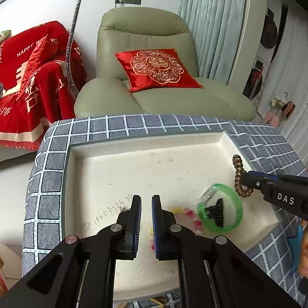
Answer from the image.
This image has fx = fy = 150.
<question>Tell me the distance from the viewpoint to the spot at pixel (x=110, y=194). Tell me briefly.</question>
<answer>Around 18.9 centimetres.</answer>
<question>From where the camera is, is the green armchair at (x=157, y=94) the more distant one compared to the spot at pixel (x=219, y=218)?</question>
<answer>yes</answer>
<question>What is the depth value of the white tray at (x=102, y=180)? Tell me briefly.</question>
<answer>About 20.2 centimetres from the camera.</answer>
<question>Distance from the white tray at (x=102, y=180) to the red cushion at (x=157, y=69)? Tell me briefly.</question>
<answer>72.1 centimetres</answer>
<question>I need the actual distance from the spot at pixel (x=110, y=194) to the spot at pixel (x=110, y=95), not the on-screen one. Tell me briefly.</question>
<answer>roughly 46.6 centimetres</answer>
